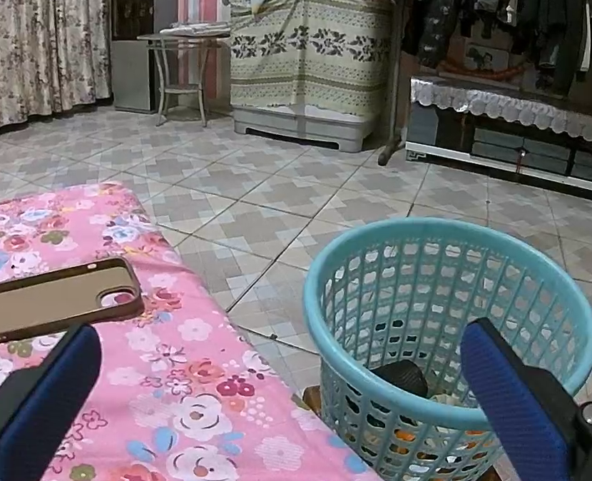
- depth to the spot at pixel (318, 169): 75.8 in
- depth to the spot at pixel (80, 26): 96.3 in
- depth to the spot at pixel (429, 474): 11.9 in
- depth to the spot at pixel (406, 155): 83.5 in
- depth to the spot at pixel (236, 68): 85.7 in
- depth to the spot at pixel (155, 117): 103.5 in
